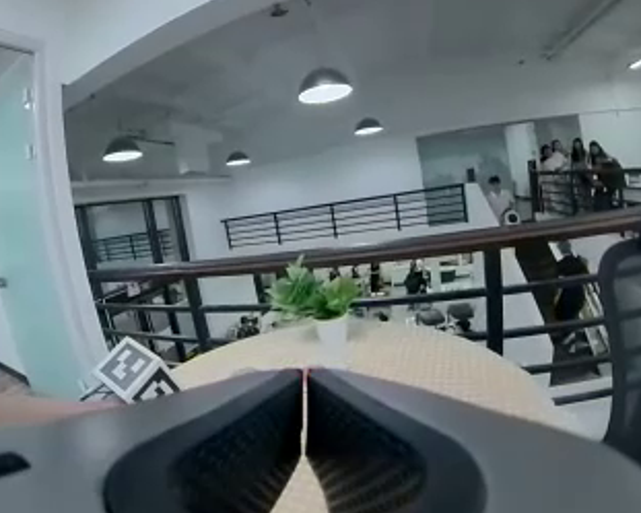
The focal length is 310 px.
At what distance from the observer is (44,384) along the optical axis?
169.4 centimetres

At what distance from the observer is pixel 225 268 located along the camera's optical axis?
1415mm

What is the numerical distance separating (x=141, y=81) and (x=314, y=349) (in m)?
4.964

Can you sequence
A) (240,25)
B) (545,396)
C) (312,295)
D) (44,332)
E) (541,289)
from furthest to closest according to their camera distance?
(240,25) → (44,332) → (541,289) → (312,295) → (545,396)

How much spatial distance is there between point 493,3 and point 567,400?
4.622 metres

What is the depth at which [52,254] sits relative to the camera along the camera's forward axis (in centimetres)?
137.2

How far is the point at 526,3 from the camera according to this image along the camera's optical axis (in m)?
3.019

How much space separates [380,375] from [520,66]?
6.822 metres

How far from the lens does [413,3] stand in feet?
10.153

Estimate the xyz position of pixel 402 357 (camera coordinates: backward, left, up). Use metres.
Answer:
(-0.821, -0.222, -0.274)

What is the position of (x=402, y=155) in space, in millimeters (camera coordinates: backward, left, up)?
(-6226, -1752, 2097)

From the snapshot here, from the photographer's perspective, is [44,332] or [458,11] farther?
[458,11]

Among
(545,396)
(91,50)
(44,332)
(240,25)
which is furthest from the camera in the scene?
(240,25)

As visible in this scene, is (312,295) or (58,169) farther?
(58,169)

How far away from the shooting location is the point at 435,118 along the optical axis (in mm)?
5653

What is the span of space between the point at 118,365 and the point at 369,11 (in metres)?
4.401

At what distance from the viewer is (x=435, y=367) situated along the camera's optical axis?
743mm

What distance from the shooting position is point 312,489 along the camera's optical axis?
18.18 inches

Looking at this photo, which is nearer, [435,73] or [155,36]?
[155,36]

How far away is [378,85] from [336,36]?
2.211 metres

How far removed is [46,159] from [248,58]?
142.41 inches

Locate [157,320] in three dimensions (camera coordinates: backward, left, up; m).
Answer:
(-6.312, 3.534, -1.460)

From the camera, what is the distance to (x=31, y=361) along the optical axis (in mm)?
1688
